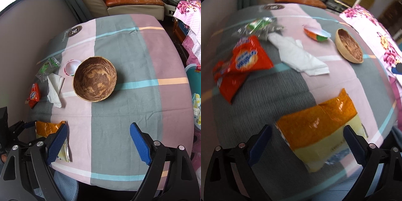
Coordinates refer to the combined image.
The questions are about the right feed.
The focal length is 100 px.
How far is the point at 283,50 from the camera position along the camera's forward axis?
14.5cm

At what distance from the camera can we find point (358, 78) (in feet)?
0.63

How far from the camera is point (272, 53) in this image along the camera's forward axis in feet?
0.49

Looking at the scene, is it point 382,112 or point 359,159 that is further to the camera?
point 382,112

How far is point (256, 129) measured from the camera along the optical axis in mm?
108

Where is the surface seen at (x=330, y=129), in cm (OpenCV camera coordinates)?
(3.4, 3.4, 10.6)

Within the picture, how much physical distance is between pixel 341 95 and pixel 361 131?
0.07 meters

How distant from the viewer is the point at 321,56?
177mm

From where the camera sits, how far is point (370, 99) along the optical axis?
0.18 metres

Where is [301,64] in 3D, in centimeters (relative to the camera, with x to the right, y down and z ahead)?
(0.0, -5.8, 14.7)

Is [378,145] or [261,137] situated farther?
[378,145]

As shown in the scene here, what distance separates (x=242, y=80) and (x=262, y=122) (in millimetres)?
61

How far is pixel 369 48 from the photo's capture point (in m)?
0.29

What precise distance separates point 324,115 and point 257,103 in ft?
0.29

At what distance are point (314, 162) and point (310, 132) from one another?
0.04 meters

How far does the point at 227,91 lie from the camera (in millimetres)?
94
